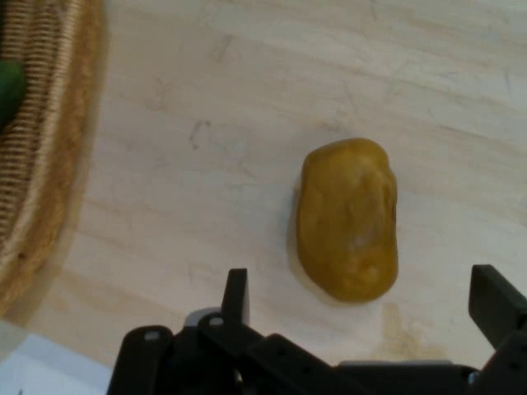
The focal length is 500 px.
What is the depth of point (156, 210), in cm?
33.7
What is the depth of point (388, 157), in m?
0.29
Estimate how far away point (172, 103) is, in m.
0.36
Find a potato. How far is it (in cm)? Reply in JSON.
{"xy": [348, 218], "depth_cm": 27.0}
